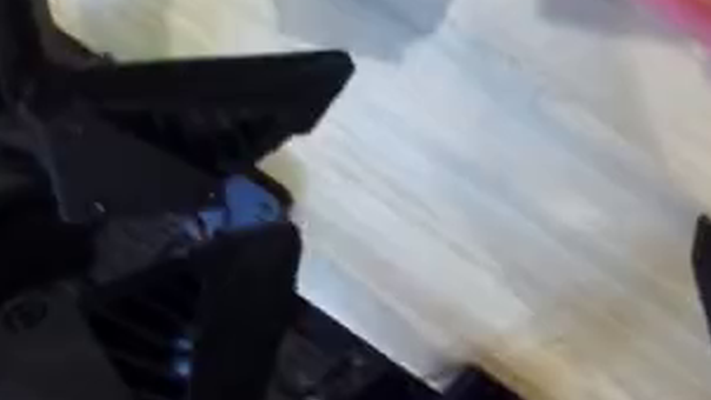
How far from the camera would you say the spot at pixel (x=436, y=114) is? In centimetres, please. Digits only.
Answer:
39.1
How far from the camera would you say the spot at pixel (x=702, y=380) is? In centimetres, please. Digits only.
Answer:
40.0
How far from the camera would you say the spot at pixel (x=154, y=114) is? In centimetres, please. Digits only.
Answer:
28.7
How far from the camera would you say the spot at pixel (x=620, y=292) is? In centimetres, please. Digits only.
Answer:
39.6
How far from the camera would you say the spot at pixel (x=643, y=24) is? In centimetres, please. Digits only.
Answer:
31.4
